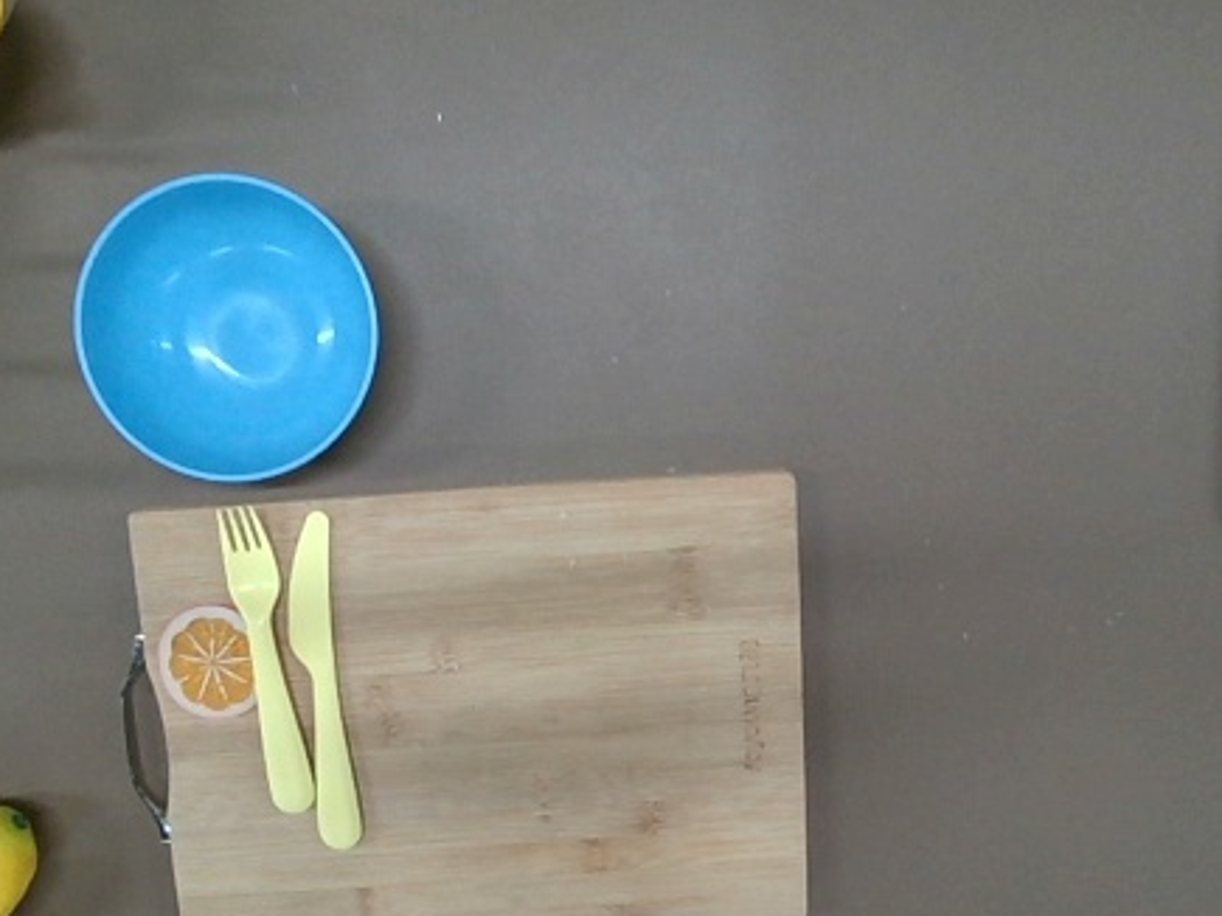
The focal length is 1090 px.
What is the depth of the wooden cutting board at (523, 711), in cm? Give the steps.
Actual size ≈ 32.2 cm
Opposite edges: (167, 732), (801, 696)
Size in the image = √((801 - 167)² + (732 - 696)²) = 635 px
Depth = focal length × actual size / size in the image = 1090 × 32.2 / 635 = 55.3 cm
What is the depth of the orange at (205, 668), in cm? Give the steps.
Actual size ≈ 5.4 cm
Opposite edges: (198, 609), (211, 715)
Size in the image = √((211 - 198)² + (715 - 609)²) = 107 px
Depth = focal length × actual size / size in the image = 1090 × 5.4 / 107 = 55.0 cm
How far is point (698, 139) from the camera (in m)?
0.522
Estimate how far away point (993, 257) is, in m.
0.533
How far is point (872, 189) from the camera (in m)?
0.527
